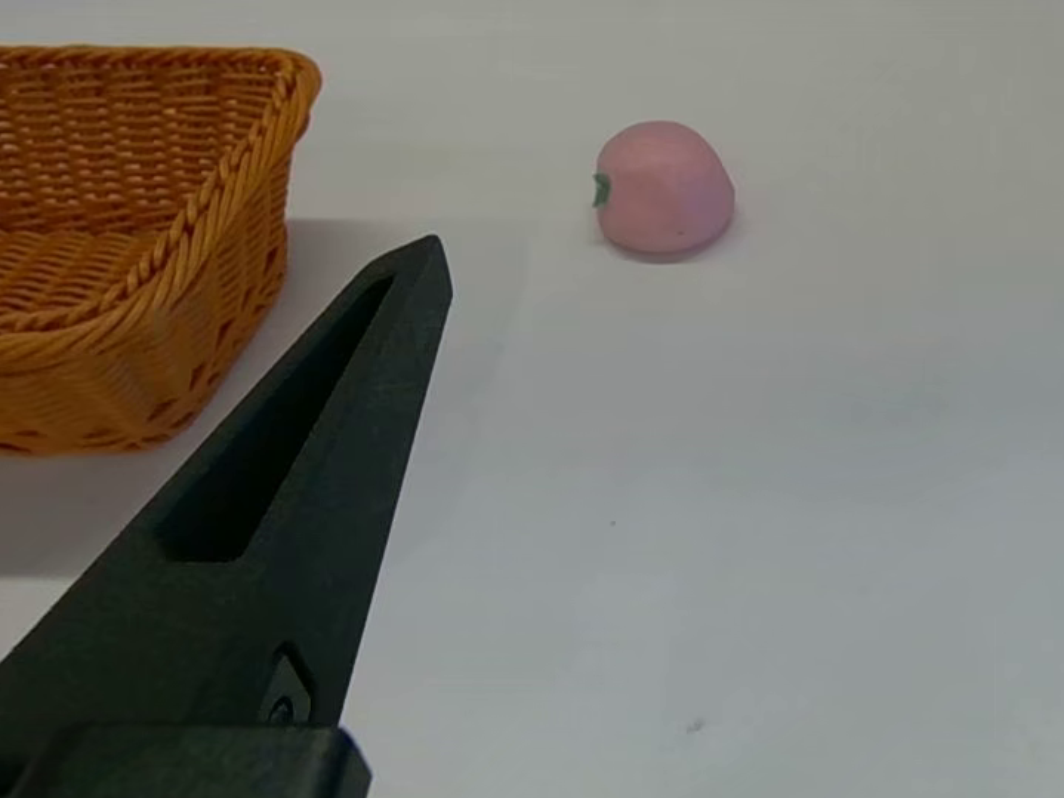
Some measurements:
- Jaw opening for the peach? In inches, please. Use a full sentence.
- The span of the peach from edge to edge is 2.5 inches.
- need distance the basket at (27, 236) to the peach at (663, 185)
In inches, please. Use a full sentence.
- Between the basket and the peach, the distance is 12.2 inches.
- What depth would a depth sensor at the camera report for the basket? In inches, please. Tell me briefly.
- The basket appears at a camera distance of 17.7 inches.
